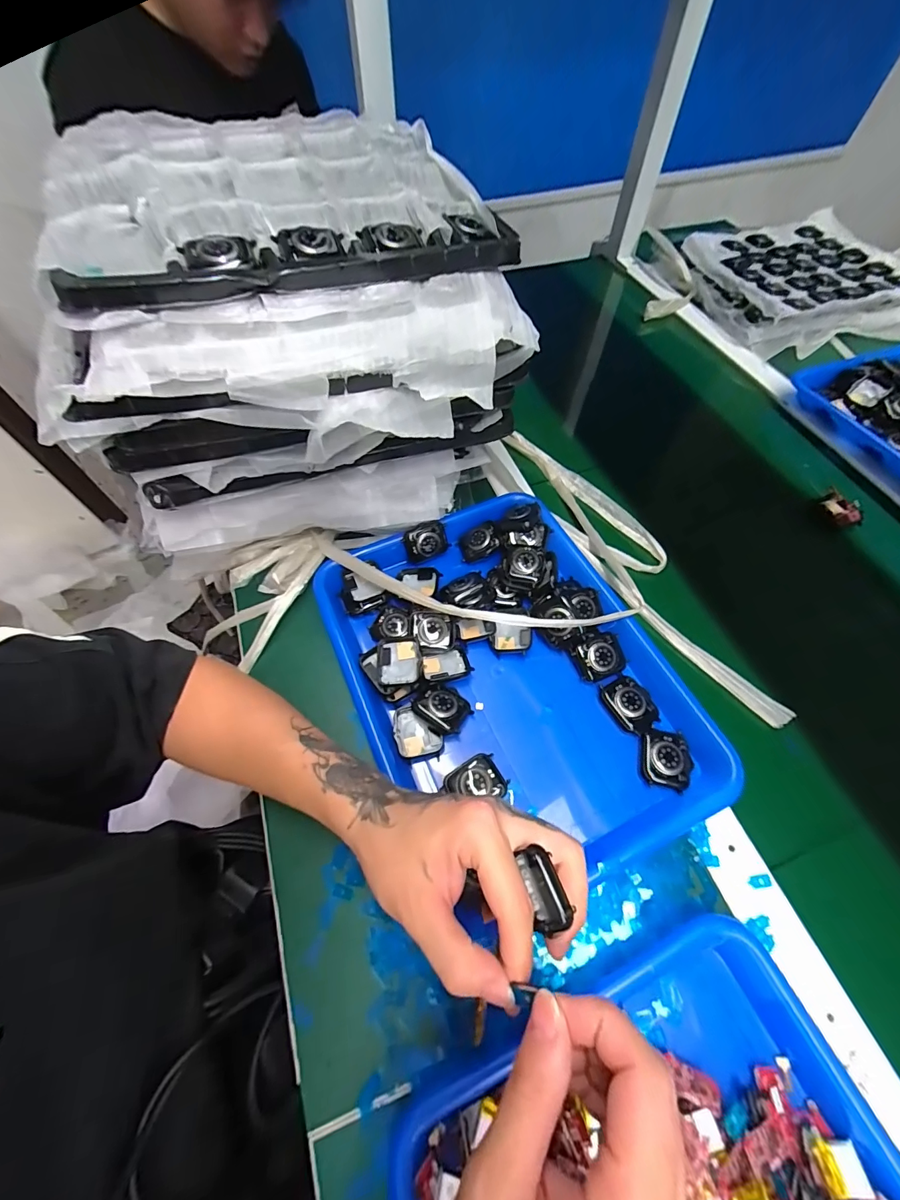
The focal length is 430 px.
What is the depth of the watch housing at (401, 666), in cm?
37.0
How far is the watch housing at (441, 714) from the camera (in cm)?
35.7
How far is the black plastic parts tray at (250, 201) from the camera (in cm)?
35.9
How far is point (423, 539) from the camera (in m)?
0.436
